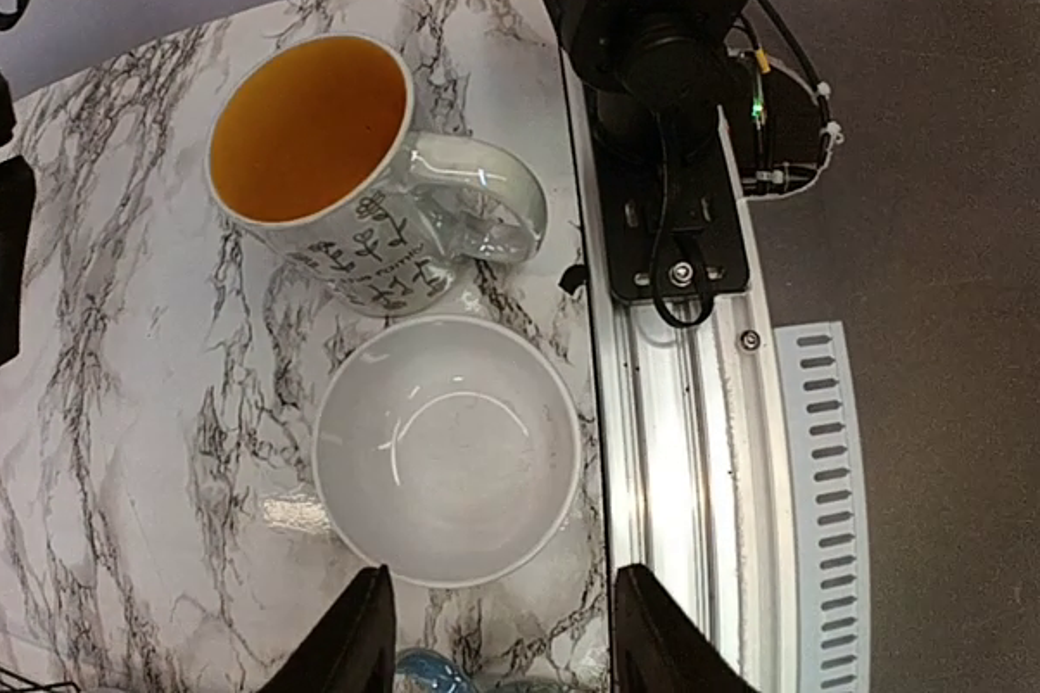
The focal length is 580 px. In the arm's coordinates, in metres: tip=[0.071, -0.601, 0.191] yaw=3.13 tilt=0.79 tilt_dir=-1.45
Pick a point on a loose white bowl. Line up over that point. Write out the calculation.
Loose white bowl: at (448, 446)
Spot straight below the gripper: (552, 545)
Offset right in the picture ≈ -0.053 m
Offset up in the picture ≈ 0.044 m
Picture right, in the arm's axes = (cos(yaw), sin(yaw)) = (cos(3.13), sin(3.13)) = (-1.000, 0.012)
Picture up, in the arm's axes = (-sin(yaw), cos(yaw)) = (-0.012, -1.000)
Move = offset right × picture right + offset up × picture up = -0.053 × (-1.000, 0.012) + 0.044 × (-0.012, -1.000) = (0.052, -0.045) m
Goal = tip + move = (0.071, -0.601) + (0.052, -0.045) = (0.123, -0.646) m
Distance to move = √(0.052² + (-0.045)²) = 0.069 m
Lined up before moving (within 0.02 m)? 0.069 ≥ 0.02, so no
